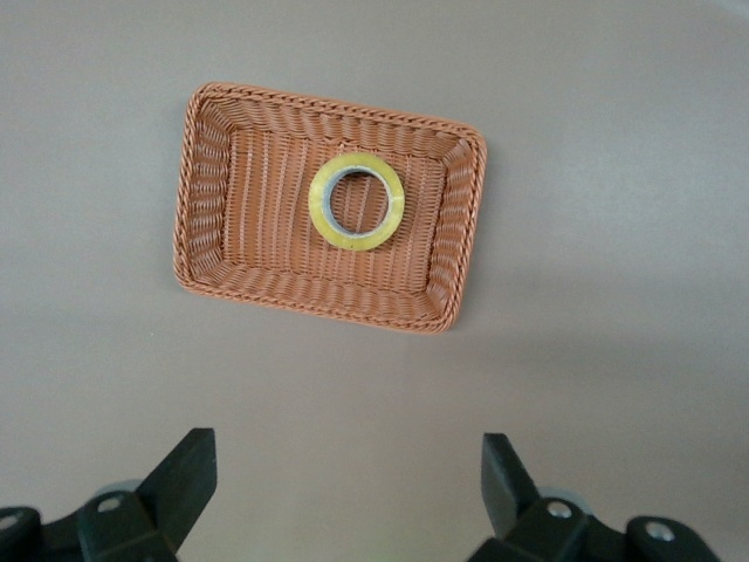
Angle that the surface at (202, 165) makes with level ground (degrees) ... 67°
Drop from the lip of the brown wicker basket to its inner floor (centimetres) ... 6.1 cm
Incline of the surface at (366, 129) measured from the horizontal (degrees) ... 65°
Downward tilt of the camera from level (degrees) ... 82°
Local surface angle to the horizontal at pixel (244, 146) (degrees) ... 1°
